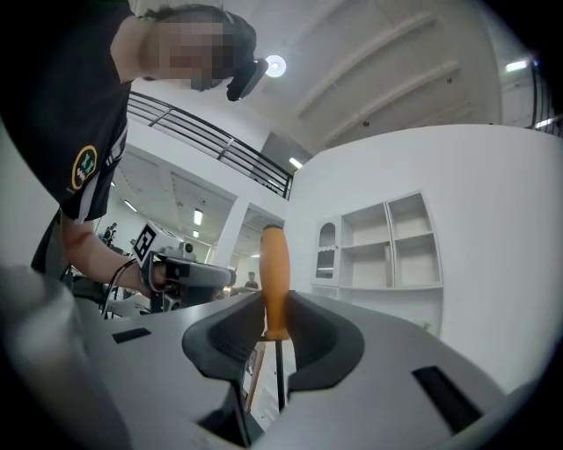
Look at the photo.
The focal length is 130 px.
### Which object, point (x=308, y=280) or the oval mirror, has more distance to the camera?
not in this picture

